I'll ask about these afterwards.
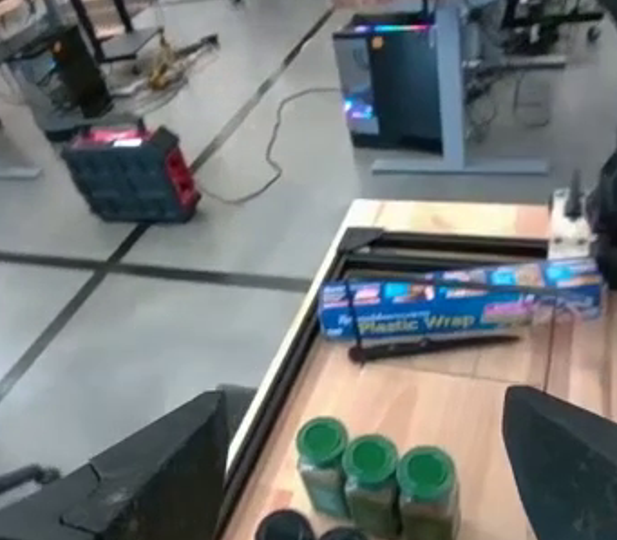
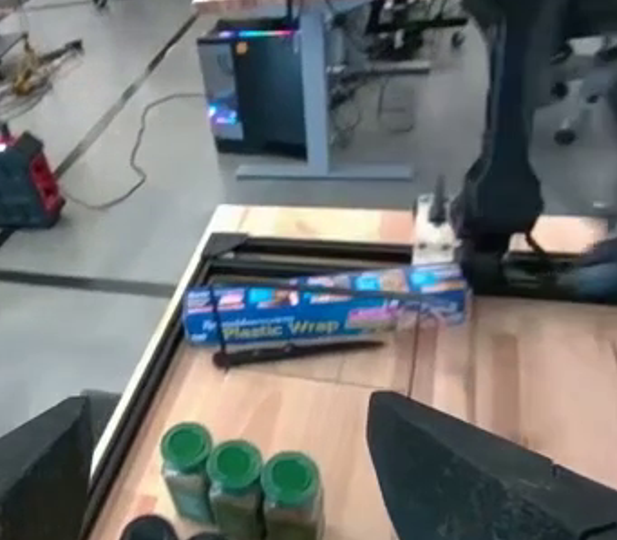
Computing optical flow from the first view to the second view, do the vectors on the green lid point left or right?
Left.

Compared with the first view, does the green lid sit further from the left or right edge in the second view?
Right.

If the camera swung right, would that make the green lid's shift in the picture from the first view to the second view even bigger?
Yes.

